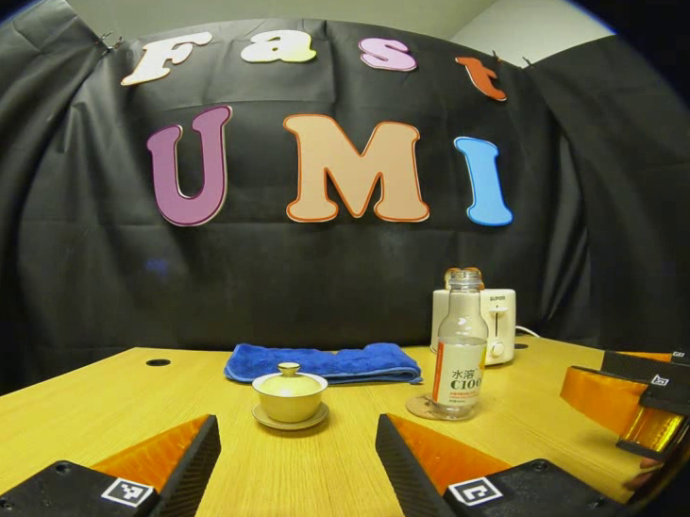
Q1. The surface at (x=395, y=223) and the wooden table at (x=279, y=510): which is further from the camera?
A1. the surface at (x=395, y=223)

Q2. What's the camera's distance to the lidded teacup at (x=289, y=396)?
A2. roughly 27.6cm

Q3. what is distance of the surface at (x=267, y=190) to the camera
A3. roughly 66.5cm

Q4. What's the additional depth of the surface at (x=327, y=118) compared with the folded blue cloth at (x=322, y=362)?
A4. roughly 20.7cm

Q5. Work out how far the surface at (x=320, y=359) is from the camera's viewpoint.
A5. roughly 49.3cm

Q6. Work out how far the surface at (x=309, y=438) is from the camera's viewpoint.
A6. roughly 26.5cm

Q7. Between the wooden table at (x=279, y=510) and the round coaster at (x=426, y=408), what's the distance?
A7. roughly 25.0cm

